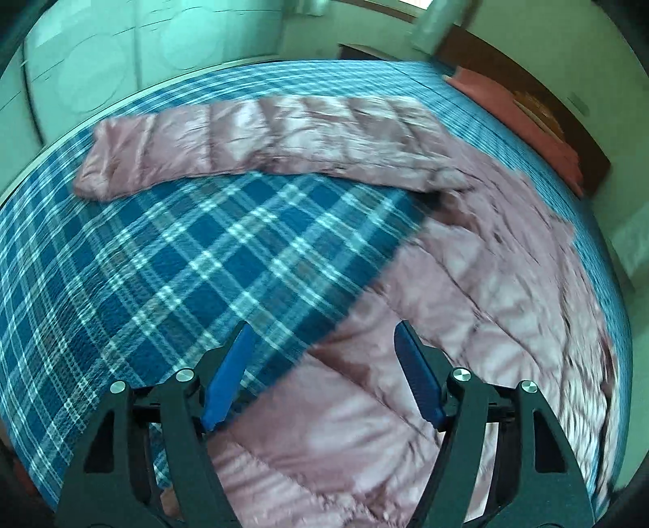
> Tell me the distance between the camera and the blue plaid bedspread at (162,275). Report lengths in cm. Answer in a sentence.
The blue plaid bedspread at (162,275) sits 16.7 centimeters from the camera.
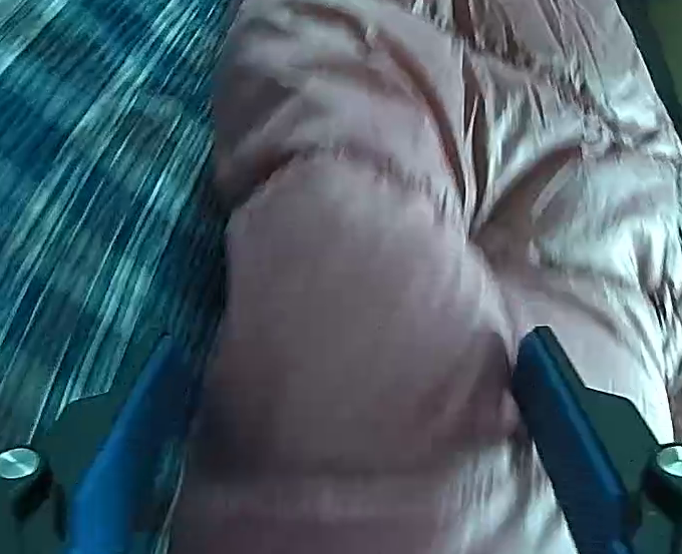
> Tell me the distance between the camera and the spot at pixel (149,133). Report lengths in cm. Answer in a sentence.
The spot at pixel (149,133) sits 18.6 centimeters from the camera.
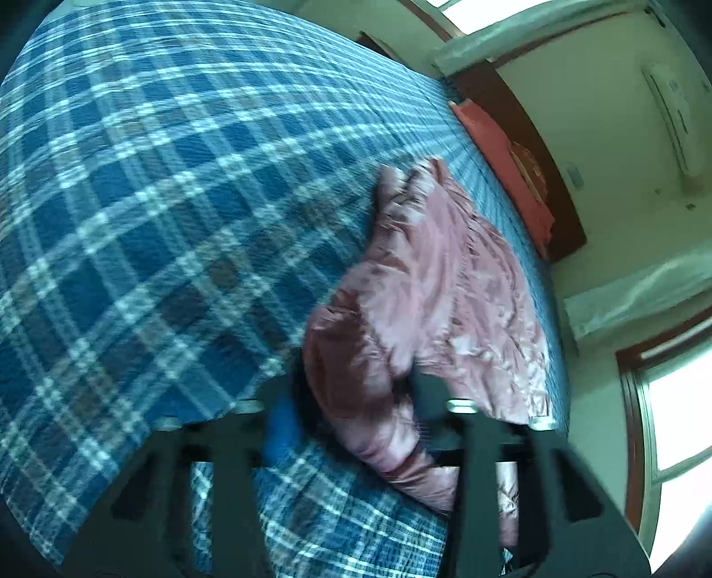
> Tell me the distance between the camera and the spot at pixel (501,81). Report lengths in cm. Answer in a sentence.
The spot at pixel (501,81) sits 135.8 centimeters from the camera.
